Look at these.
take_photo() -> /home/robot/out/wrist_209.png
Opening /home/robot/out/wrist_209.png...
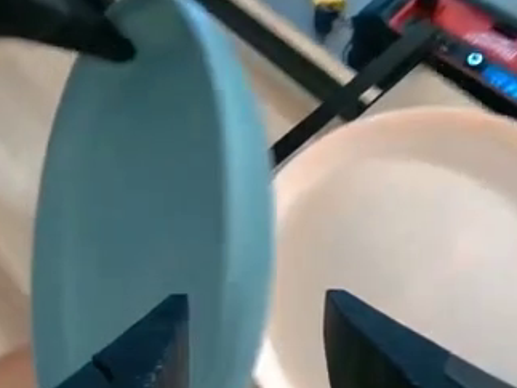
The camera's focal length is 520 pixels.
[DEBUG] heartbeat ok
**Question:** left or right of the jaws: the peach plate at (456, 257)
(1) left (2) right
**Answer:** 2

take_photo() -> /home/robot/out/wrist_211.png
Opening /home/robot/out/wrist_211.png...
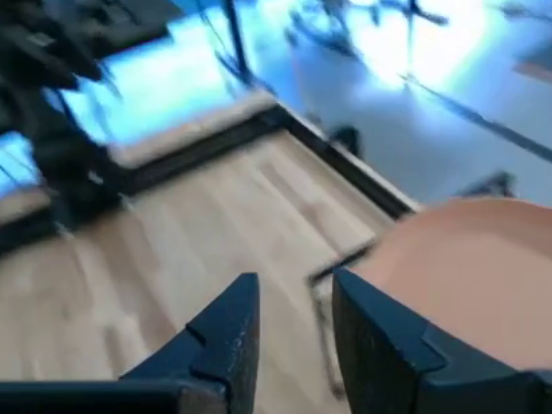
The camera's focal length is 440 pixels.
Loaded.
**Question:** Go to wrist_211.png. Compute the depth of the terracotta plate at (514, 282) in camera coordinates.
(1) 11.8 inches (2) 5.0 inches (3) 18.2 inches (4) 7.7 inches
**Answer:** 1

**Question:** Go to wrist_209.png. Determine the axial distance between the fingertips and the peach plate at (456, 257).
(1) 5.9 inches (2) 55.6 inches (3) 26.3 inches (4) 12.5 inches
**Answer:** 1

